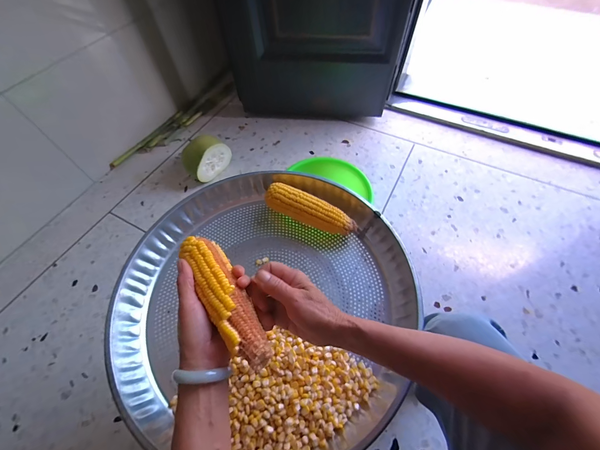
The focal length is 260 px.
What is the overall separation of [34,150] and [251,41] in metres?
0.90

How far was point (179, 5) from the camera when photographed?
108.9 cm

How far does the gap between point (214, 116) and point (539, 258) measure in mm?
1450

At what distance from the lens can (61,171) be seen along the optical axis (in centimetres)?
102.5

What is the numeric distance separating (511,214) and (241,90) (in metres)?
1.24

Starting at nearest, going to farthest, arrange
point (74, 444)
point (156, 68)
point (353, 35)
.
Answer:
point (74, 444)
point (353, 35)
point (156, 68)

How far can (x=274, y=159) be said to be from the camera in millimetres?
1158

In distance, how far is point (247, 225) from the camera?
57.9 centimetres

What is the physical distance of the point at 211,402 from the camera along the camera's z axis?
0.27 m

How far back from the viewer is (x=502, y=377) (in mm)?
261

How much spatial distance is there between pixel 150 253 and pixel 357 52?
3.489ft

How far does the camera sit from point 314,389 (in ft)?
1.28

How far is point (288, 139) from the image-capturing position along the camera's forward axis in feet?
4.00

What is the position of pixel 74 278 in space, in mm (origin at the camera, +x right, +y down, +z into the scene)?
(-755, 181, 882)

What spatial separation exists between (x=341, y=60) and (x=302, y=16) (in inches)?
8.75

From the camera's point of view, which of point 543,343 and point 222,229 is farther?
point 543,343

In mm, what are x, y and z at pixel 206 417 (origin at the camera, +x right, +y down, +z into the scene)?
(-93, 192, 262)

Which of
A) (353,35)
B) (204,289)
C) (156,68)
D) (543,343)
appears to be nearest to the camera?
(204,289)

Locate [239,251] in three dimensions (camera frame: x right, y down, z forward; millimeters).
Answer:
(-123, 54, 533)

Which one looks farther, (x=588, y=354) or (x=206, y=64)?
(x=206, y=64)

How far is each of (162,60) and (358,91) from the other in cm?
89.3

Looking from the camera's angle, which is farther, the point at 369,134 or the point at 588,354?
the point at 369,134

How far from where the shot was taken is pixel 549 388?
0.25 meters
